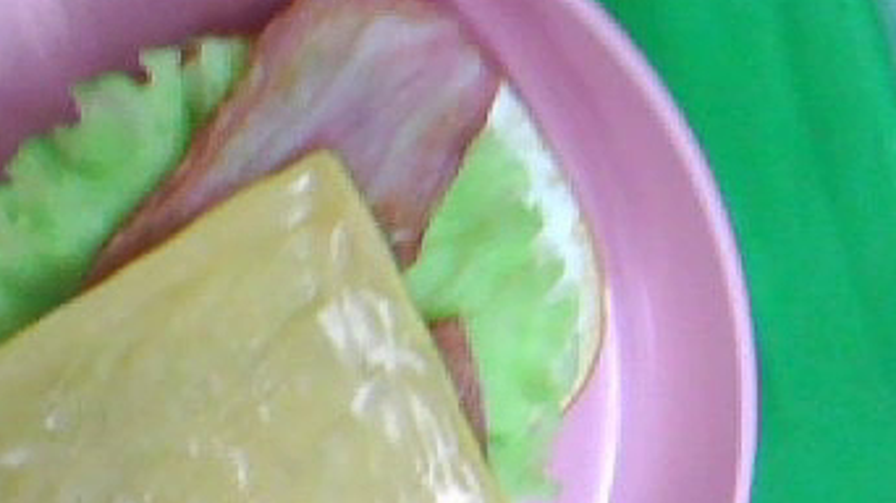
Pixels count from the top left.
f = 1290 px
<question>the bacon strip at 368,74 less than 7 cm from the end effector fingertips</question>
<answer>no</answer>
<question>Measure the sideways offset of the cheese square from the jaws. Reply in plain English.</question>
<answer>Centering the tool tip on the cheese square calls for a sideways translation of 3.3 cm left.</answer>
<question>In the eye-in-hand camera, how far vertically is the cheese square from the gripper's approach line? Reply in plain English.</question>
<answer>Relative to where the jaws point in the wrist view, the cheese square is 6.2 cm down.</answer>
